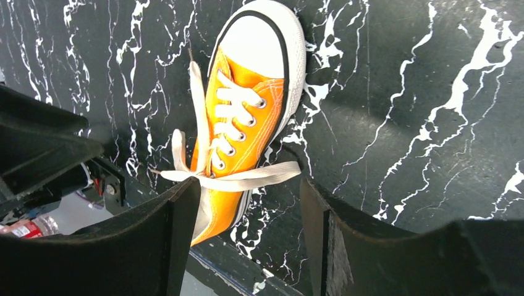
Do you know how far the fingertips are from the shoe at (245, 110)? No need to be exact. I'd put it at 8 centimeters.
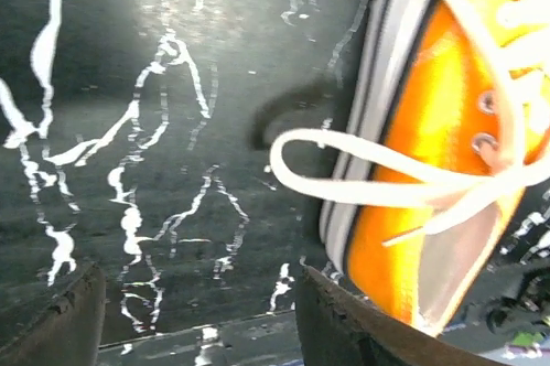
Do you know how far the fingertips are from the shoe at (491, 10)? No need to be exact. I'd put it at 14 centimeters.
